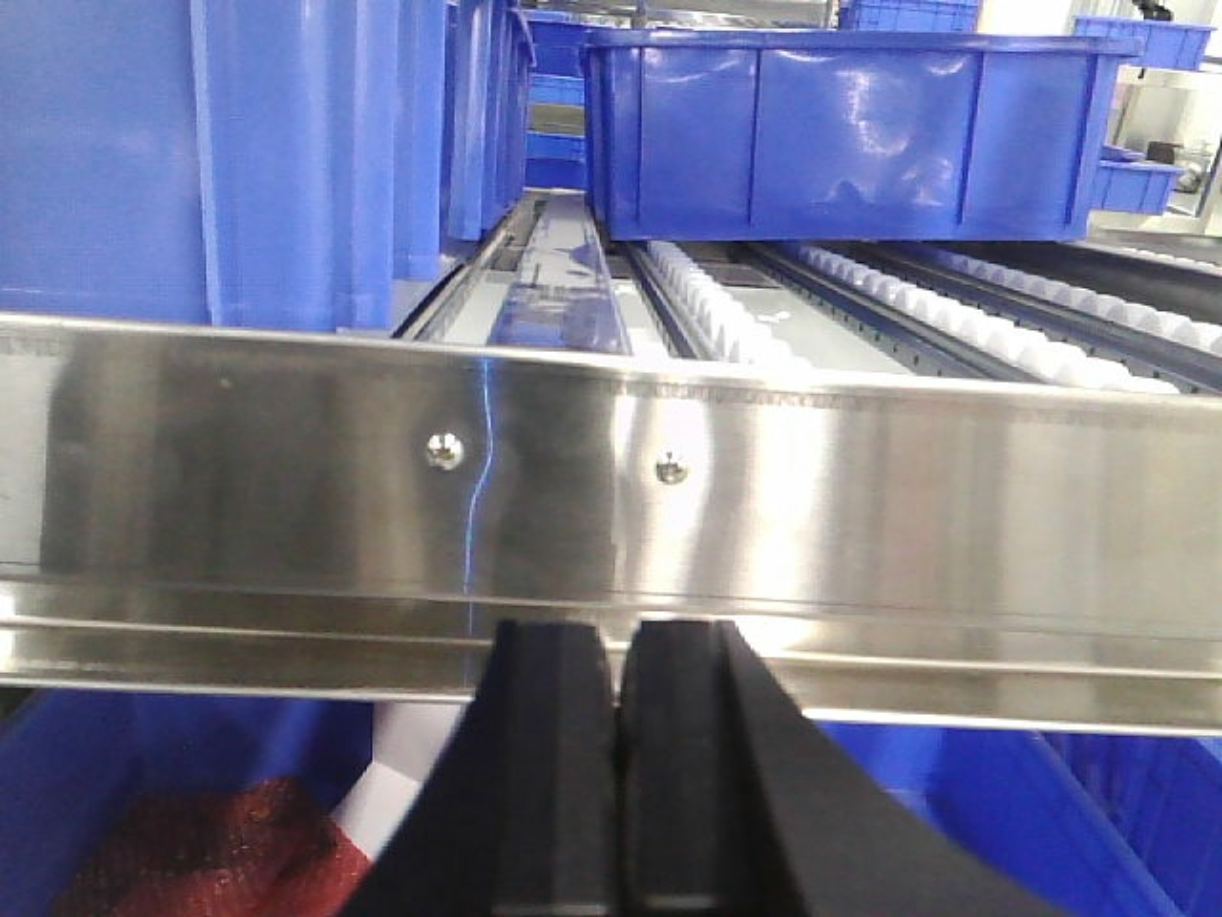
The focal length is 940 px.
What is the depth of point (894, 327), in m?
0.60
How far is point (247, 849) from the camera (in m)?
0.80
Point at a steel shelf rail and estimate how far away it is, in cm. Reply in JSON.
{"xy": [611, 501], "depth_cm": 24.3}
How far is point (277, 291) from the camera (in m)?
0.26
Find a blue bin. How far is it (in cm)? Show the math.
Position in the image: (862, 134)
Opposite edges: (584, 134), (1104, 136)
Apparent size = sqrt((1104 - 584)^2 + (136 - 134)^2) = 520 px
True size: about 47.7 cm
Depth = focal length * true size / apparent size = 940 * 47.7 / 520 = 86.2 cm
